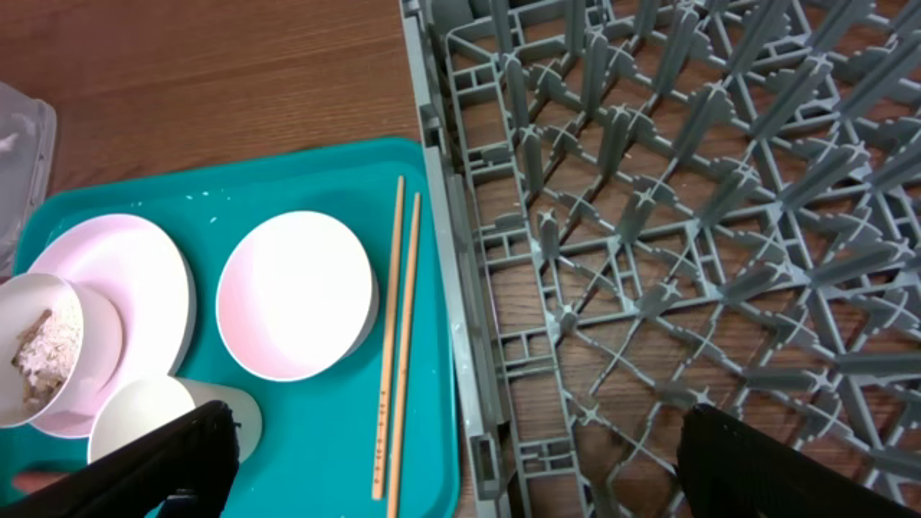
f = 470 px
1. What's the minimum gripper opening that fits around the pink bowl? I need it in centimeters. Digits only.
11.8
2. What is the distance between the camera and the pink bowl? I need it in centimeters. Digits only.
36.6
